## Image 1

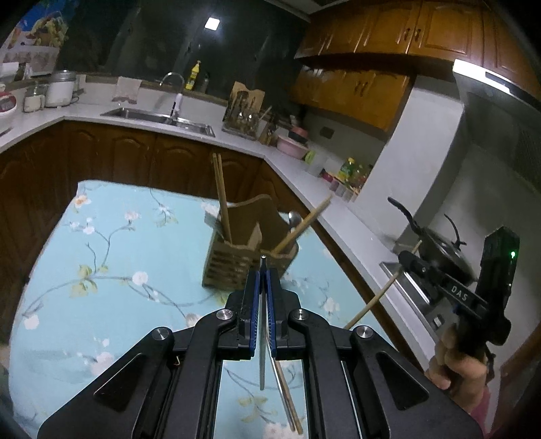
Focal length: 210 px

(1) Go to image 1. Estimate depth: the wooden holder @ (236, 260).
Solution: Roughly 353 millimeters.
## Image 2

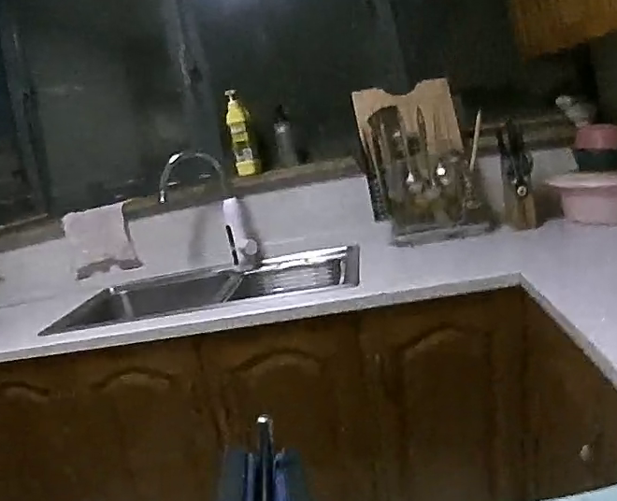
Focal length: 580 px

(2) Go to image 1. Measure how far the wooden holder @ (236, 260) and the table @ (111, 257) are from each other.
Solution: ~249 millimeters
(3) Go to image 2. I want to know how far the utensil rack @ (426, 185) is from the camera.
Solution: I'd estimate 1482 millimeters.
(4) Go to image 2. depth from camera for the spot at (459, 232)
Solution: Close to 1544 millimeters.
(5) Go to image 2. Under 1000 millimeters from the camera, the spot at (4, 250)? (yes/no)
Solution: No
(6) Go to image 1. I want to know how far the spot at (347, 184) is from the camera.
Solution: The depth is 1124 millimeters.
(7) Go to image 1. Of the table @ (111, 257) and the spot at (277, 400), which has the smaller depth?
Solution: That's the spot at (277, 400).
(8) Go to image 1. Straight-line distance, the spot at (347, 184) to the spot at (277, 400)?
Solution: About 1124 millimeters.
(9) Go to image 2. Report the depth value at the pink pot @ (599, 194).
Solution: Roughly 1347 millimeters from the viewpoint.
